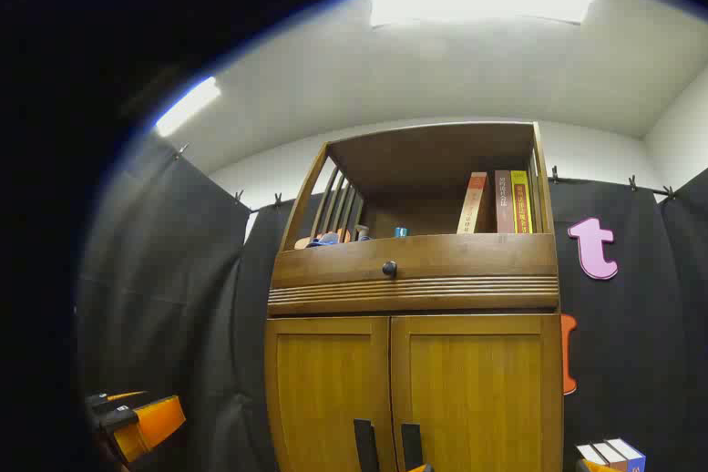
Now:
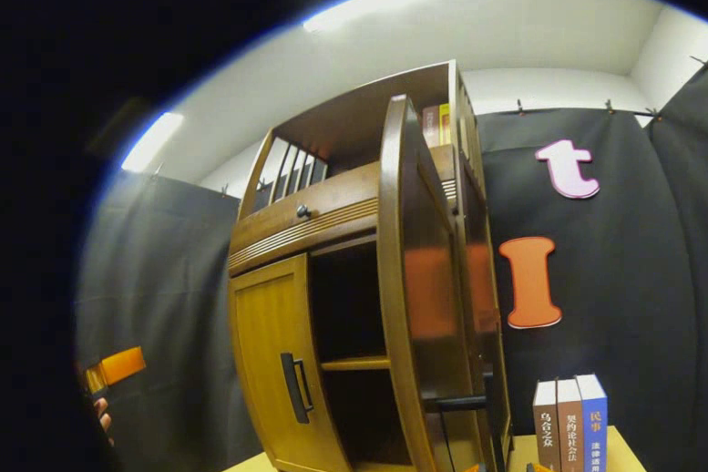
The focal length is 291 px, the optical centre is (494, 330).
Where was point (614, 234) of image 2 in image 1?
[627, 314]
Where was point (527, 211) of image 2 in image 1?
hidden
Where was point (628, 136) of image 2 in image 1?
[646, 216]
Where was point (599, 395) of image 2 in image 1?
[637, 455]
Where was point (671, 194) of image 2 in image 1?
[675, 278]
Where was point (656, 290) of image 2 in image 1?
[656, 364]
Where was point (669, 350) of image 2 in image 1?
[662, 415]
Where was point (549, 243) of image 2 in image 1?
[572, 320]
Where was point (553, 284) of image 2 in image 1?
[572, 358]
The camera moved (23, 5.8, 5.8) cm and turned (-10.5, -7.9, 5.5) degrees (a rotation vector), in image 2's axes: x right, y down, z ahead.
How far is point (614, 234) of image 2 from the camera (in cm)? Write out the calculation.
In image 1: (627, 314)
Lens distortion: too large to triangulate
Depth by eye: about 87.5 cm
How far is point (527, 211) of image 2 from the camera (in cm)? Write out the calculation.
In image 1: hidden, so can't triangulate
Depth by eye: about 89.6 cm
